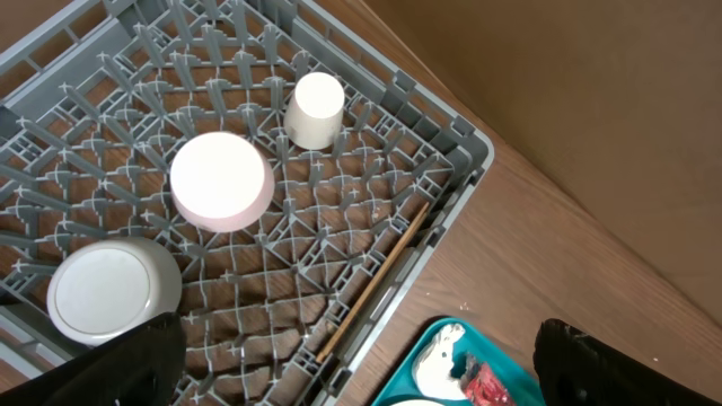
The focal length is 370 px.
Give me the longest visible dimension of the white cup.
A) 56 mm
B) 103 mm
B)
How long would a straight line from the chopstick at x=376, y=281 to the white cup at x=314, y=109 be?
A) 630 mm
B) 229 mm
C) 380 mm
B)
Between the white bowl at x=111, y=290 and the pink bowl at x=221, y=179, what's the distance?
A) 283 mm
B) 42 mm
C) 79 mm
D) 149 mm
D)
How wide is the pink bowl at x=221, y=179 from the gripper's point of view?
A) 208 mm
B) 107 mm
B)
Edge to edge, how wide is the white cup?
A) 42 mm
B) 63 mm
B)
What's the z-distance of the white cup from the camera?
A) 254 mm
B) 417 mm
B)
